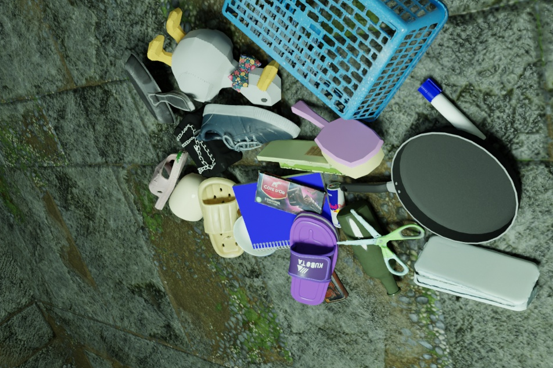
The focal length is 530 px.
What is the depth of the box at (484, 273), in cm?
96.3
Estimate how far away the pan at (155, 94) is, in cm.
117.4
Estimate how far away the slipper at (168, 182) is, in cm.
139.6
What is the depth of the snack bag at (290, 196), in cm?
114.0
